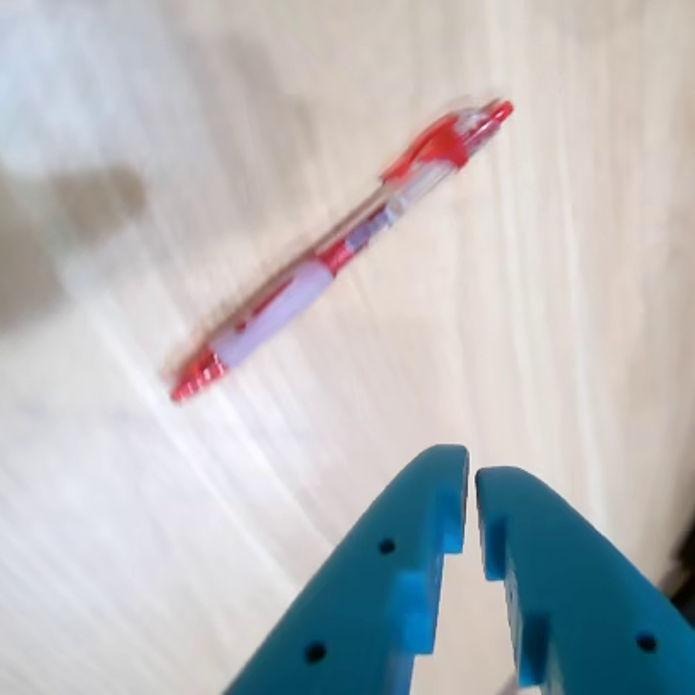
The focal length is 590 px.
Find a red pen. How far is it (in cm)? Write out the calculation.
Location: (338, 243)
Edge pixels: (173, 400), (497, 97)
Apparent size = sqrt((497 - 173)^2 + (400 - 97)^2) = 444 px
Physical size ≈ 15.5 cm
Depth = focal length * physical size / apparent size = 590 * 15.5 / 444 = 20.6 cm
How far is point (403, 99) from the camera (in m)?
0.196
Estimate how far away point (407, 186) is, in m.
0.202
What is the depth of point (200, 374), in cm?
18.0
